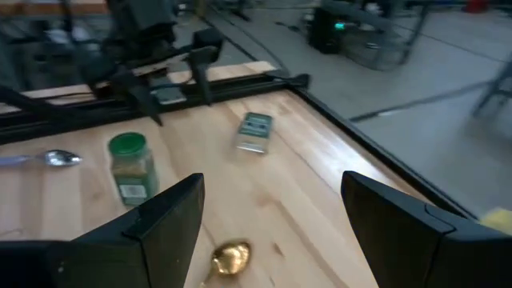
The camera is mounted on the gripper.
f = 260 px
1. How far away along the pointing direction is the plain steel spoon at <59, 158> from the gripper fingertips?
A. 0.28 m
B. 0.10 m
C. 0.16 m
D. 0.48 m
A
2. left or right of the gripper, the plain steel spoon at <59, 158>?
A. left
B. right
A
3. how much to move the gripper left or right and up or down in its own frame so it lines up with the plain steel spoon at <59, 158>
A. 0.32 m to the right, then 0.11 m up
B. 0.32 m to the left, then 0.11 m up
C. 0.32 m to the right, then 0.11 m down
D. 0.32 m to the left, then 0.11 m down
D
